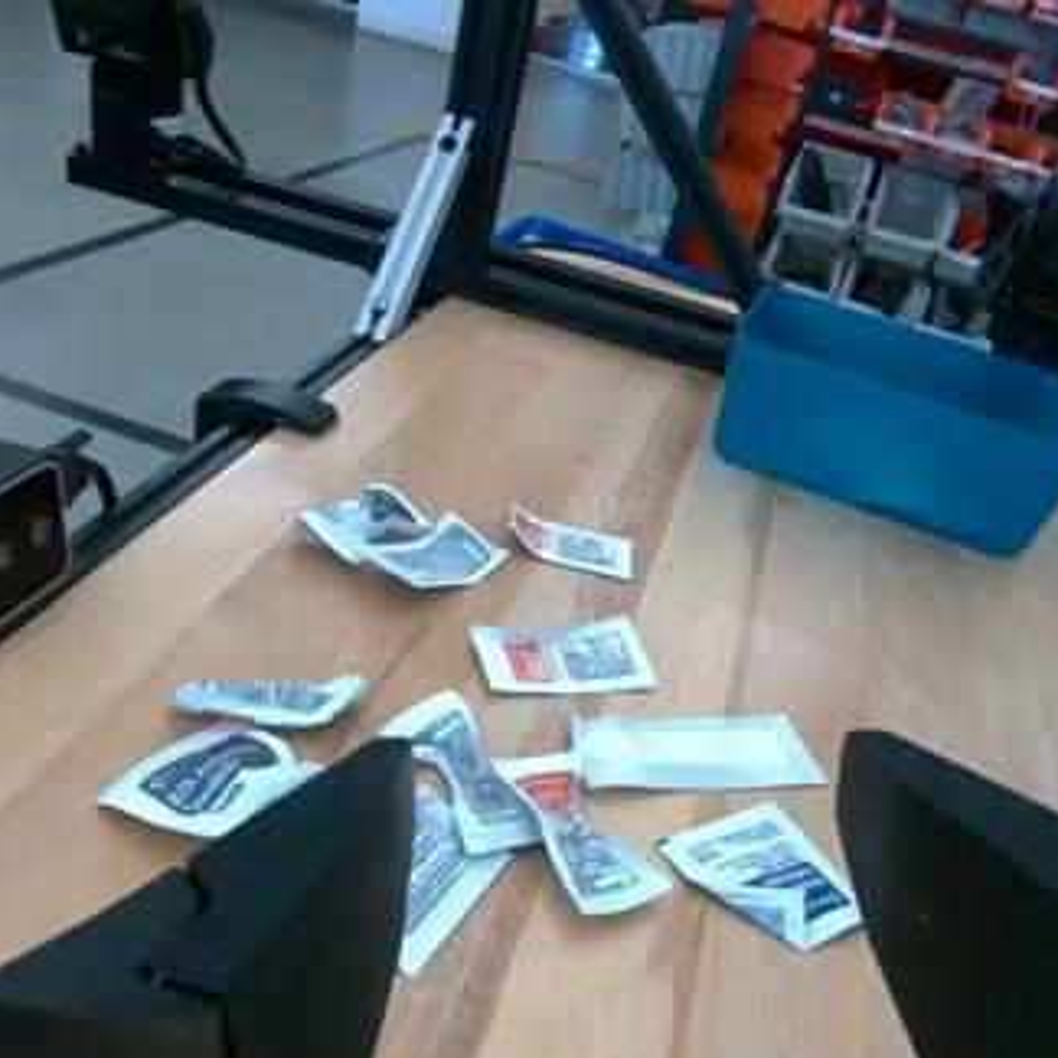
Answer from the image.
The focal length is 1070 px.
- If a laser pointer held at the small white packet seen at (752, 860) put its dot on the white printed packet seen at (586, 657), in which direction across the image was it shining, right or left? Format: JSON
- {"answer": "left"}
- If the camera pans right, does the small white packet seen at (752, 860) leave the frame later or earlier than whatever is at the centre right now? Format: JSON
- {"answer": "later"}
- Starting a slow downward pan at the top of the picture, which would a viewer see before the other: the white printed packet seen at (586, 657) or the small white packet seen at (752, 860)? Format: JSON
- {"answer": "the white printed packet"}
